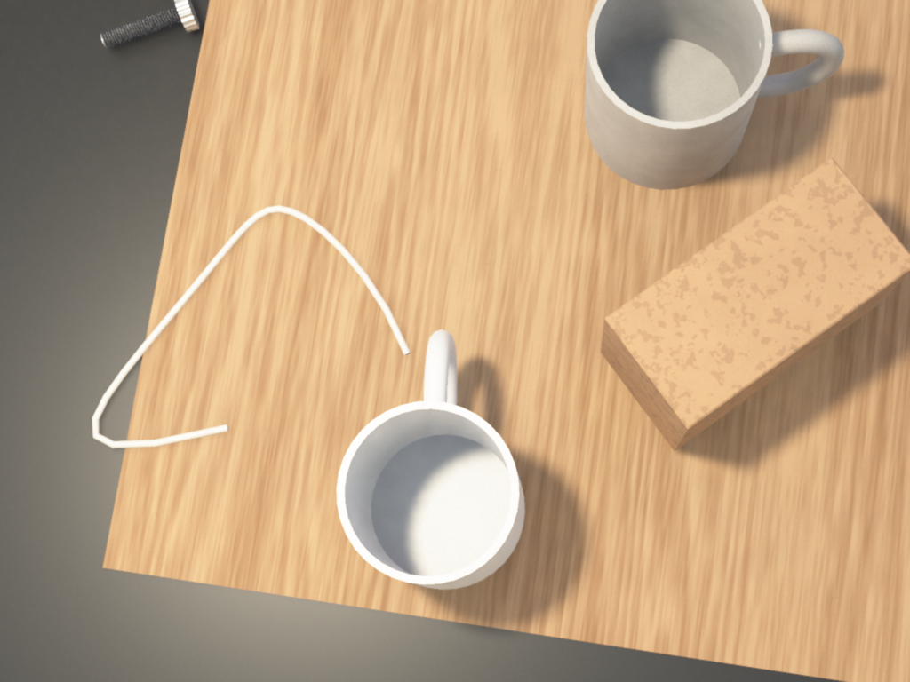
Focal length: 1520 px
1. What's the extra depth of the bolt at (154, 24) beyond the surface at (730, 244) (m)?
0.112 m
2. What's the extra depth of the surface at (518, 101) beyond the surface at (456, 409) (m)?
0.116 m
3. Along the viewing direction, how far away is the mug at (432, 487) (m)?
0.694 m
